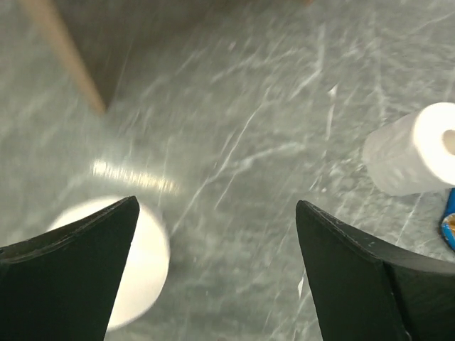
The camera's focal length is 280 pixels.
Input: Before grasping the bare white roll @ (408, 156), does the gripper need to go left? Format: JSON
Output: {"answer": false}
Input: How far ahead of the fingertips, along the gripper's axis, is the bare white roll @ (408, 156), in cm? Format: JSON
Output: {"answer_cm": 16.0}
